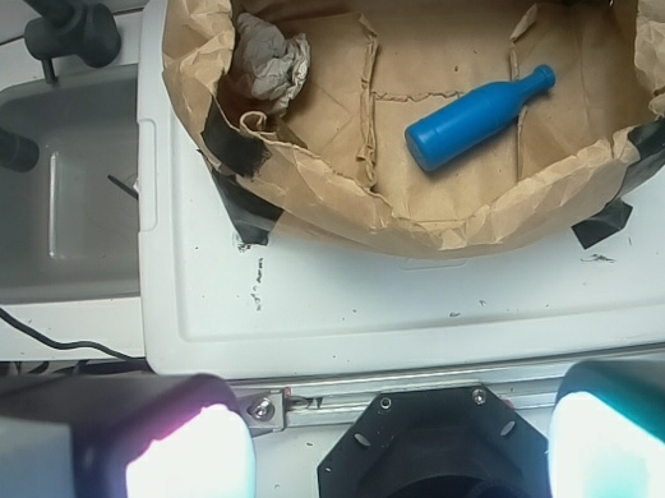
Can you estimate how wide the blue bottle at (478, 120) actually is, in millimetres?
33mm

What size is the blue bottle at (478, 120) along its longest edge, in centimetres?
11.4cm

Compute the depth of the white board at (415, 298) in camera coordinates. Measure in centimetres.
29.0cm

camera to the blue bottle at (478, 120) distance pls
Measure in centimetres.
27.4cm

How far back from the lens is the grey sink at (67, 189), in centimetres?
31.1cm

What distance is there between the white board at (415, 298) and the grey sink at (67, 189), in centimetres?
27.9cm

